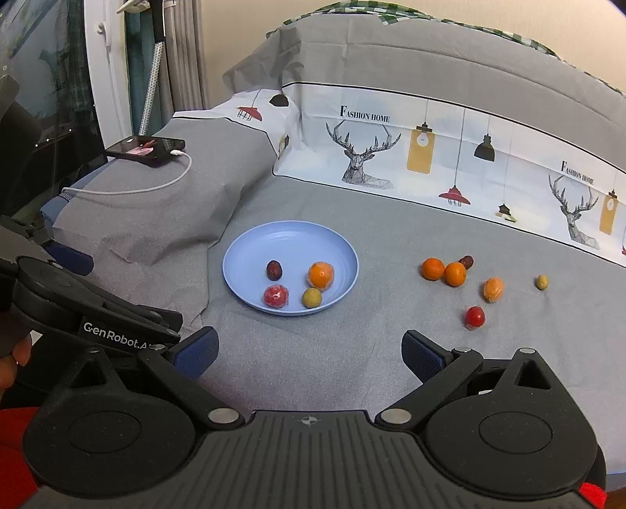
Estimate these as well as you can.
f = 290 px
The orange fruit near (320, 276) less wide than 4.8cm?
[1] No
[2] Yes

[2]

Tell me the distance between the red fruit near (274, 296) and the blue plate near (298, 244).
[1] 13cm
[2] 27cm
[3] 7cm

[1]

